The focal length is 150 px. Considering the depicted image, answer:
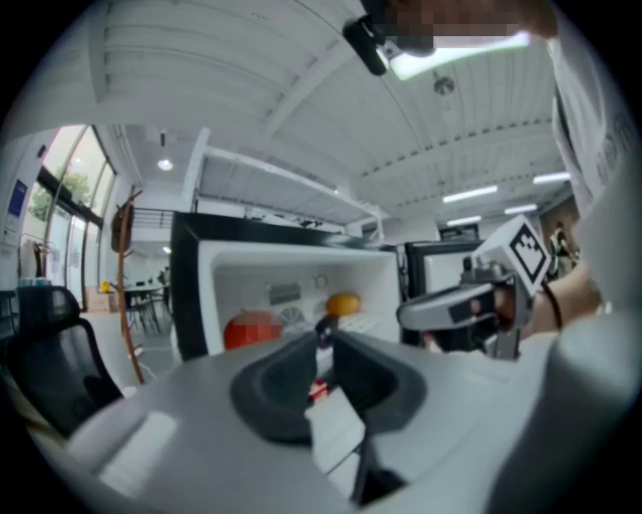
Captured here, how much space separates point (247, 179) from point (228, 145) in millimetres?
960

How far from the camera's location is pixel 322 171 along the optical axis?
200.6 centimetres

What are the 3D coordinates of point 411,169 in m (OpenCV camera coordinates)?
(1.491, -1.455, 2.080)

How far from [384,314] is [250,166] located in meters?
0.968

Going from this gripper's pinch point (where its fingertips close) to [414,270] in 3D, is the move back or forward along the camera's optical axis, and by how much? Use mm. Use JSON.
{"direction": "forward", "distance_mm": 206}

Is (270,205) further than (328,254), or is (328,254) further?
(270,205)

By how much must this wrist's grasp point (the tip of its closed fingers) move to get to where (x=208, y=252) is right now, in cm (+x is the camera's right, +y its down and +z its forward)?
(-9.5, -5.7, -1.0)

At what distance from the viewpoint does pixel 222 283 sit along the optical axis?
27.1 centimetres

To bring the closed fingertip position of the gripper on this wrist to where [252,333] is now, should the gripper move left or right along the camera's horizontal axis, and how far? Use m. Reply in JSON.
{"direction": "left", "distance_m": 0.097}

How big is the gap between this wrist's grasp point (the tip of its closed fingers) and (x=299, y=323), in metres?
0.284

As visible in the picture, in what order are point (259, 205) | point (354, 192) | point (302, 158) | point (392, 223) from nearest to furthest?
point (259, 205), point (302, 158), point (354, 192), point (392, 223)

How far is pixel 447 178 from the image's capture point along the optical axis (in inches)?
93.47

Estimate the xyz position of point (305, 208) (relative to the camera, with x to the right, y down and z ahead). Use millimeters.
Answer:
(-168, -508, 1528)

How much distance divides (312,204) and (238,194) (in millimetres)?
686

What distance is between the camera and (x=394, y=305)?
343 mm

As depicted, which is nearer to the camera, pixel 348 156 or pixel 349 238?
pixel 349 238

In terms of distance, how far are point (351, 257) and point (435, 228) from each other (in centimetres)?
534.3

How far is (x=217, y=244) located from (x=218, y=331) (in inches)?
2.74

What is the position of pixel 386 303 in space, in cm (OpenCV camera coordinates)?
(16.5, 11.8, 35.6)

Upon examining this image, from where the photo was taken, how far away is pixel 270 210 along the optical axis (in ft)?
4.706

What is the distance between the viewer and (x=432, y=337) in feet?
0.487

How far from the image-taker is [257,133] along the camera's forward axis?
1281 mm

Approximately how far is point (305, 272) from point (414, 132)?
2.338 meters

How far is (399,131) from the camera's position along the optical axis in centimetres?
148.1

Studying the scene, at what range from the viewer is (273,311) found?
1.098 feet

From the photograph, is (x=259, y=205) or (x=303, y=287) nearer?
(x=303, y=287)

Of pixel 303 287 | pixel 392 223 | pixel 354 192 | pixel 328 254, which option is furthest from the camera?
pixel 392 223
